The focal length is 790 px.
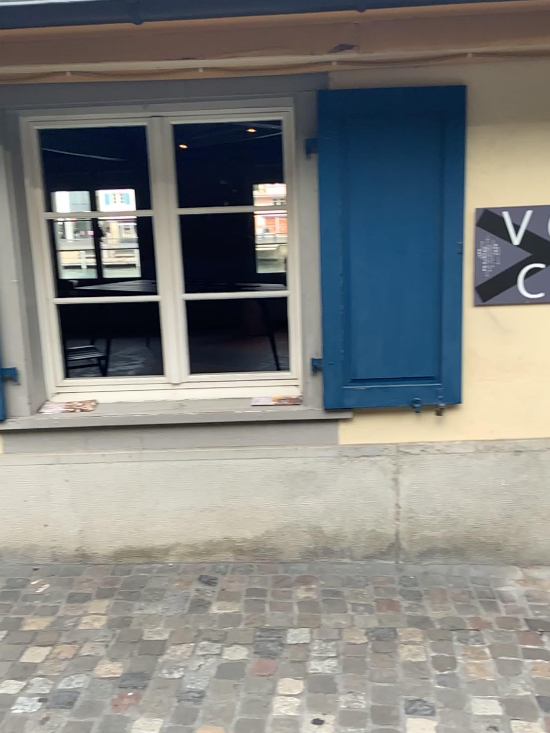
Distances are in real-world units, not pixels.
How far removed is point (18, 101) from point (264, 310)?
132cm

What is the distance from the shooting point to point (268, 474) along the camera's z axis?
335cm

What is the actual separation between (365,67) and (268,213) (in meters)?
0.76

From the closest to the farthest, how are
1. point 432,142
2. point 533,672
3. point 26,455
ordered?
point 533,672
point 432,142
point 26,455

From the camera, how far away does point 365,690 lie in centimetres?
251

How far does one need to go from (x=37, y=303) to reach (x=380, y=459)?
5.33 feet

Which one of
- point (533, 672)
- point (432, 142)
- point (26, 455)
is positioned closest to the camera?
point (533, 672)

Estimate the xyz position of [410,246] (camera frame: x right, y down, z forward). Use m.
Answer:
(0.54, -0.48, 3.16)

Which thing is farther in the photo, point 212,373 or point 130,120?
point 212,373

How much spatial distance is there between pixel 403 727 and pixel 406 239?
1791 mm

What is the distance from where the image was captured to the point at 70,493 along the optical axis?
11.1ft

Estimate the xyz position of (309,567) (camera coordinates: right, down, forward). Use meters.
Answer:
(0.15, 0.86, 3.35)

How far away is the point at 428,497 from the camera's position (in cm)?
335

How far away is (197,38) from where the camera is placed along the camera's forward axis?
2.70 metres

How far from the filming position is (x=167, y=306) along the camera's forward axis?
3483 mm

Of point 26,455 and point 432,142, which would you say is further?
point 26,455

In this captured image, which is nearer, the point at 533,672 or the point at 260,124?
the point at 533,672

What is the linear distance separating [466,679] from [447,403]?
114 centimetres

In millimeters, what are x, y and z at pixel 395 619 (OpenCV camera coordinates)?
(449, 946, 2932)

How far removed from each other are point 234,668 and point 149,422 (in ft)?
3.66

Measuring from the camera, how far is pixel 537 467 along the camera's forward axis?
10.9 feet

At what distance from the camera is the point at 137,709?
2427 millimetres

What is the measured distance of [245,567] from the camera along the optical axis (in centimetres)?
336
